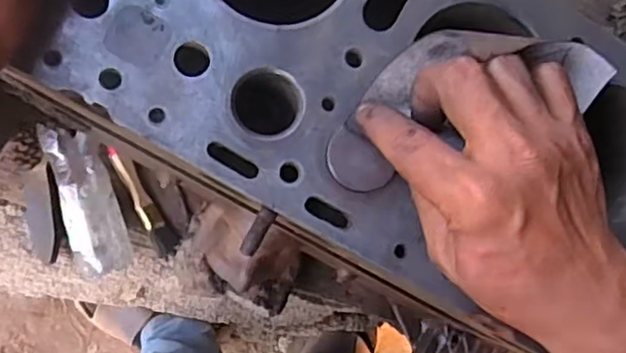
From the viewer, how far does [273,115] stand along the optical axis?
1.175ft

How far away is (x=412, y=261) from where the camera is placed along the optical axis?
331 mm

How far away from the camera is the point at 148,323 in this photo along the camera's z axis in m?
1.182

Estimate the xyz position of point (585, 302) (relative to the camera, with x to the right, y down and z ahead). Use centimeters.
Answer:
(12.0, 5.6, 27.1)

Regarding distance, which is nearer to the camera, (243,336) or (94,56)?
(94,56)

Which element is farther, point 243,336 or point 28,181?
point 243,336

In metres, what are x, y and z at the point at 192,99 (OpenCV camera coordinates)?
(-0.059, -0.038, 0.328)

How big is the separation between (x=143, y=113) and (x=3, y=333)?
1.098 meters

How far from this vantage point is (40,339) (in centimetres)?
125.9

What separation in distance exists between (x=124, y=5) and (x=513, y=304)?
23.5cm

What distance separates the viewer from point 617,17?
847 mm

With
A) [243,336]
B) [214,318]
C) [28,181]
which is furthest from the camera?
[243,336]

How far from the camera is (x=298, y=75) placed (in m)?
0.334

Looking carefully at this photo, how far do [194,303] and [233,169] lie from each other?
65.1 cm

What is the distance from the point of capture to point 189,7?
0.332m

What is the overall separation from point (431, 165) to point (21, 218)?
2.345ft

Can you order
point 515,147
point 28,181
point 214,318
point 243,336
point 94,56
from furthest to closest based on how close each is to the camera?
point 243,336 > point 214,318 > point 28,181 > point 94,56 > point 515,147

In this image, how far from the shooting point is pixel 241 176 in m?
0.328

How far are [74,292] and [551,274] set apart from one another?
0.784m

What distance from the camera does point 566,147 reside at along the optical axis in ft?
0.906

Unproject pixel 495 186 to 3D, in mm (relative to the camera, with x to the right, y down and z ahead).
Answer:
(76, 4, 258)

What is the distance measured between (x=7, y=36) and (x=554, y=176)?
249 mm
